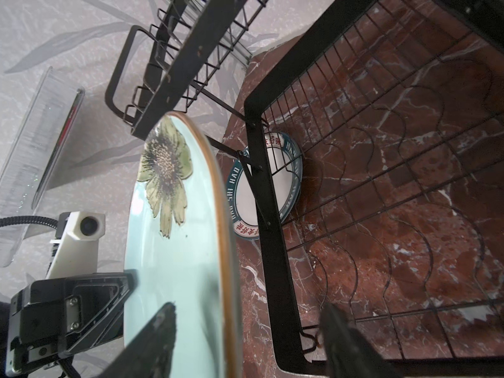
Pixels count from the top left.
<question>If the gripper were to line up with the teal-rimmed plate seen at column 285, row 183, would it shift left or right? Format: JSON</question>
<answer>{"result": "right"}</answer>
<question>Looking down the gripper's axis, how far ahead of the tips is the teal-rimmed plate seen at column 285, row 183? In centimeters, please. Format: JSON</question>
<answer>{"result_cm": 26.7}</answer>
